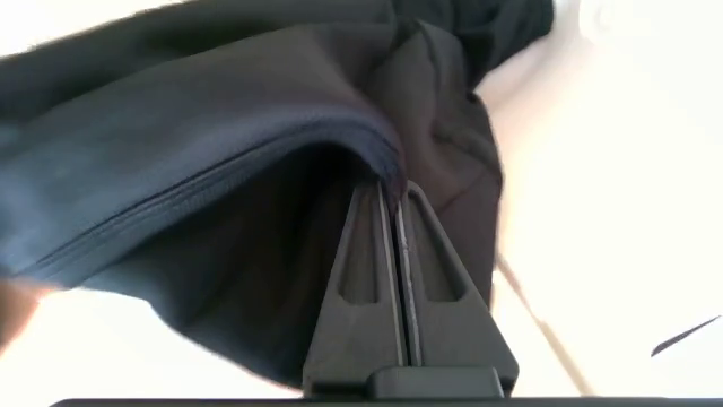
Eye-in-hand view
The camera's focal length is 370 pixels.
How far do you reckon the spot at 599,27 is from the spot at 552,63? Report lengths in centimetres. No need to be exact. 4 centimetres
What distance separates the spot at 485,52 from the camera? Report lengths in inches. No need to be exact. 14 inches
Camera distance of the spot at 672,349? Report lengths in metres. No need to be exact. 0.40 metres
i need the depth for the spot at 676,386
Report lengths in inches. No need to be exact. 15 inches
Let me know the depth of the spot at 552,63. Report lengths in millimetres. 337 millimetres
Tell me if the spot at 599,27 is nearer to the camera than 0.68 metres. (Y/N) Y
